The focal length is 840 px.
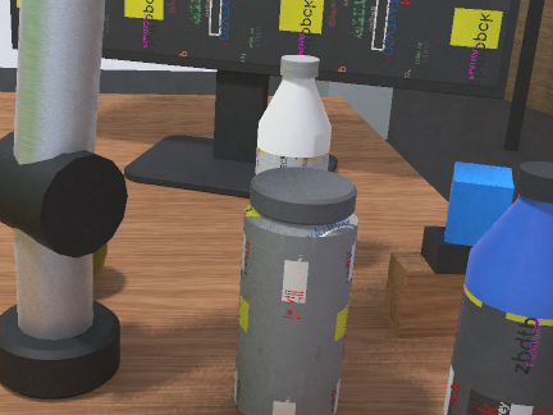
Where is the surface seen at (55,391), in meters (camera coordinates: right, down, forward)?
(-0.137, 0.114, 0.514)

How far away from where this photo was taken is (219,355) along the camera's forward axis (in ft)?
1.925

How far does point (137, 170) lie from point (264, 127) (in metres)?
0.281

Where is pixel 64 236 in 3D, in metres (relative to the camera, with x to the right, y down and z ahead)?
(-0.124, 0.017, 0.484)

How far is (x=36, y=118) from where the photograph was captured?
0.474 meters

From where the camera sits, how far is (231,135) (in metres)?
0.963

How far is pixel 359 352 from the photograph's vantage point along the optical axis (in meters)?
0.606

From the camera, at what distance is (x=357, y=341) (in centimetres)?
62.1

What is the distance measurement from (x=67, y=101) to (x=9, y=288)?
0.239 metres

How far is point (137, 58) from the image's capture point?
3.109 feet

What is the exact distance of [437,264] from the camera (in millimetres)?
610

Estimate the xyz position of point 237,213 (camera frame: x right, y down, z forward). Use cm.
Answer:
(-3.9, 0.6, 84.5)

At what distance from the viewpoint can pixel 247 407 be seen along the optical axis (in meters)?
0.508

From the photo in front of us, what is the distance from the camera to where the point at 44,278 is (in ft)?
1.658

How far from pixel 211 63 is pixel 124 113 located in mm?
289
